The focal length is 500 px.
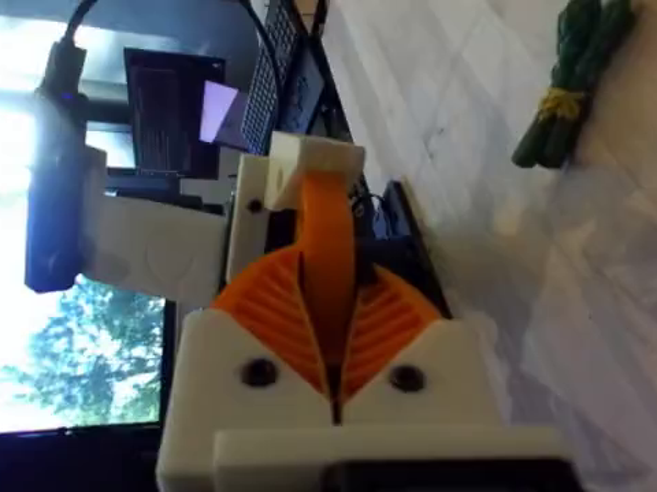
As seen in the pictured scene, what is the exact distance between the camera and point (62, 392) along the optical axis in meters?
2.964

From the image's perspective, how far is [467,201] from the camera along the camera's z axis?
16.09 inches

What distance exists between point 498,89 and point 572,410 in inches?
8.97

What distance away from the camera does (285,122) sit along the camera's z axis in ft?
3.619

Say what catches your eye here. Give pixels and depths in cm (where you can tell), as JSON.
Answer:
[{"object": "vegetable", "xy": [571, 69], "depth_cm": 27.6}, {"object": "holder", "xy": [308, 161]}, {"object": "wedge", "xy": [325, 260], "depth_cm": 18.2}]

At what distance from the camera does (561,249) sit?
0.998 ft

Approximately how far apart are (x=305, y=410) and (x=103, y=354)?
3.300 meters

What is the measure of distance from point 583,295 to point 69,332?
129.53 inches

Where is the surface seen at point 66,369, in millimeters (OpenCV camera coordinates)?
(-1570, 742, 2992)

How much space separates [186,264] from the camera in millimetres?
301

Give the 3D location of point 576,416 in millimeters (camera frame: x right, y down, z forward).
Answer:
(142, 97, 288)

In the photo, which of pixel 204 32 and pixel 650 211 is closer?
pixel 650 211

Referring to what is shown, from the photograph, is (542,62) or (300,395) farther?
(542,62)

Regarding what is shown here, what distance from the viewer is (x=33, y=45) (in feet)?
9.846

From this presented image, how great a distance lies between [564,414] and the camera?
298 mm

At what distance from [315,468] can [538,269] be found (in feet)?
0.855

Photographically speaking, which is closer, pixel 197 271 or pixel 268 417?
pixel 268 417

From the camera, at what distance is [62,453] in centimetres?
158.1
